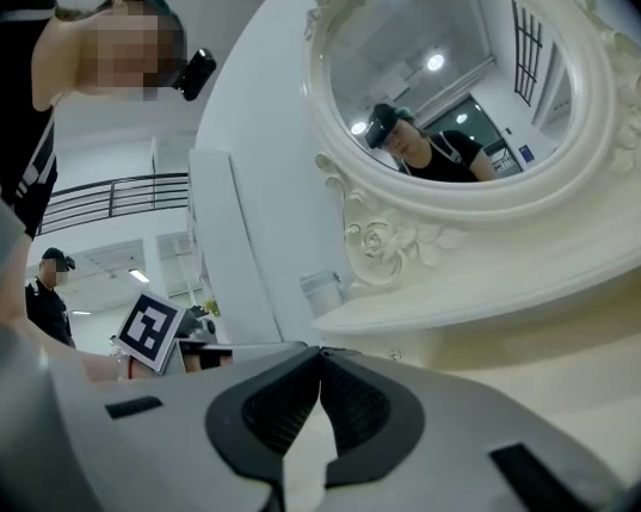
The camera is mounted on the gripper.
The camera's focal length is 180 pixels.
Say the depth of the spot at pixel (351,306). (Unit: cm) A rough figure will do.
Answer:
~34 cm
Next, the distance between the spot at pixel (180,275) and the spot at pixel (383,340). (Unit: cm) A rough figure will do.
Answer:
~449 cm
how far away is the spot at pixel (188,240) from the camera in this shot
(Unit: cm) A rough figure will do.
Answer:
~290 cm
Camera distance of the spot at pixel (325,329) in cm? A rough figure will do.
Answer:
~26 cm
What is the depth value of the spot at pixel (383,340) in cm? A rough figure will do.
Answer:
~20 cm
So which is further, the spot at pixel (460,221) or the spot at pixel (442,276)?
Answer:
the spot at pixel (442,276)
